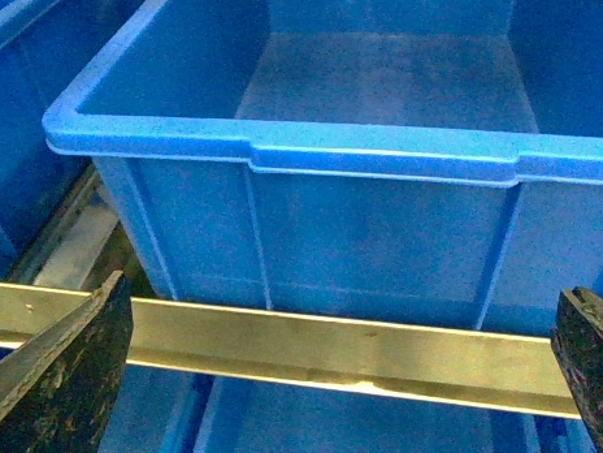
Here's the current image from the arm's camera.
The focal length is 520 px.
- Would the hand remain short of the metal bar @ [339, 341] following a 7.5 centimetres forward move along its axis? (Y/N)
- Y
